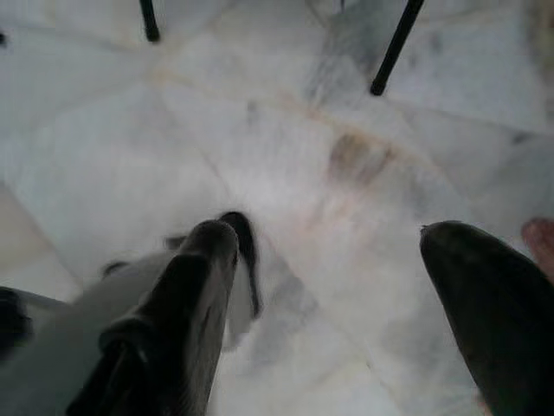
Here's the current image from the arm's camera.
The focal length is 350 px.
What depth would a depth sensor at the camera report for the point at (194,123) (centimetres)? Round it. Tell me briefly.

Somewhere near 59 centimeters.

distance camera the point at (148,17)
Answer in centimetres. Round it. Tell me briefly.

Roughly 59 centimeters.

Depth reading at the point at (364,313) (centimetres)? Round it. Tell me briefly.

Somewhere near 60 centimeters.

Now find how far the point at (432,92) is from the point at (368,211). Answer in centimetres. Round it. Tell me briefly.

Straight line: 22 centimeters.

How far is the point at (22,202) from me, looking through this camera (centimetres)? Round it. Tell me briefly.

It's about 60 centimeters away.

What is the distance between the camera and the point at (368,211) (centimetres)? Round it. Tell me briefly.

59 centimeters or so.

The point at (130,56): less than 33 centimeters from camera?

No.

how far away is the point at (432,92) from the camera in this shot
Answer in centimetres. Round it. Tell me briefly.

I'd say 58 centimeters.

